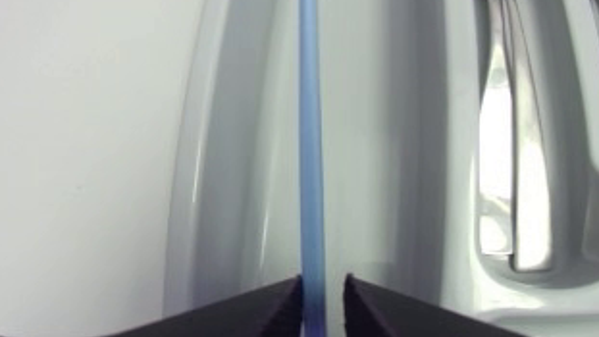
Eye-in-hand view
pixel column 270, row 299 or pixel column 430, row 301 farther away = pixel column 430, row 301
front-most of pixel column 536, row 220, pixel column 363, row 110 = pixel column 536, row 220
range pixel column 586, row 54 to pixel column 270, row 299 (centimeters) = 15.9
